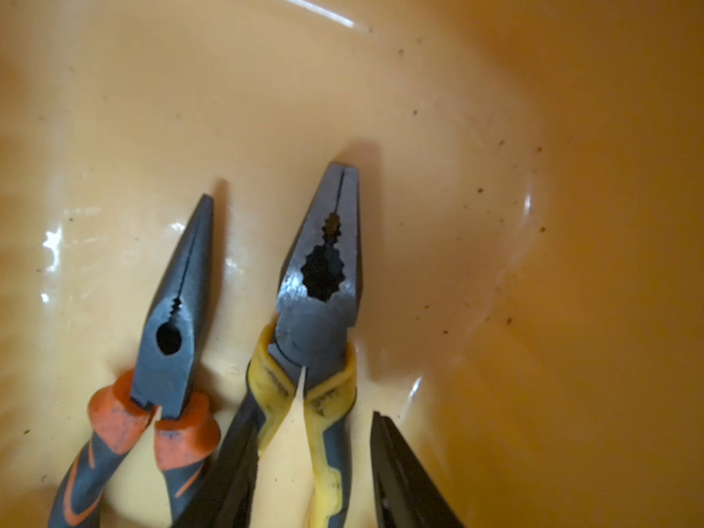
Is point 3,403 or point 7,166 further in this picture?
point 3,403

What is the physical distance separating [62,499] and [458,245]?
15.9 cm

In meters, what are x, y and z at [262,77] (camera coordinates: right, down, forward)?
(-0.024, -0.045, 0.077)

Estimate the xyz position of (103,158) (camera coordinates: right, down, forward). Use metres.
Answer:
(-0.071, -0.028, 0.080)

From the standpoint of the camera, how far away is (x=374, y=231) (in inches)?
3.67

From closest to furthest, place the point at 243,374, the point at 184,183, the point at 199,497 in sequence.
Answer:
the point at 199,497 < the point at 184,183 < the point at 243,374

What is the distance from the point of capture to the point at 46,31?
0.068m

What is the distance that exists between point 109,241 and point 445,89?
0.106 m

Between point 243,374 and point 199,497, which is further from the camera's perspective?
point 243,374

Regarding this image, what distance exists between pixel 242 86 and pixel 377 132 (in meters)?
0.038

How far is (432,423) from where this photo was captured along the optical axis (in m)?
0.106

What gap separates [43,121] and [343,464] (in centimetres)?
12.8

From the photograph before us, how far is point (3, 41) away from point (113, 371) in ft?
0.316

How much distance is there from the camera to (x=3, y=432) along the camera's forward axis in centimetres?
10.2

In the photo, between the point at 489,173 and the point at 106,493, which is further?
the point at 106,493

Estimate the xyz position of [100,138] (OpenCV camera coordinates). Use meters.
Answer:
(-0.070, -0.033, 0.078)

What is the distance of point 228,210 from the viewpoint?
0.289 ft

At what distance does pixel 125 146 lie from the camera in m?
0.079

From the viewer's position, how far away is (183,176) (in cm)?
8.4

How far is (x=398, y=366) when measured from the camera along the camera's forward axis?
0.111 metres

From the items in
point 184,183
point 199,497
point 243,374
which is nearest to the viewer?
point 199,497

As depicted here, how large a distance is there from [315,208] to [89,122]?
0.220ft

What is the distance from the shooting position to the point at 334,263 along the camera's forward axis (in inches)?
3.07
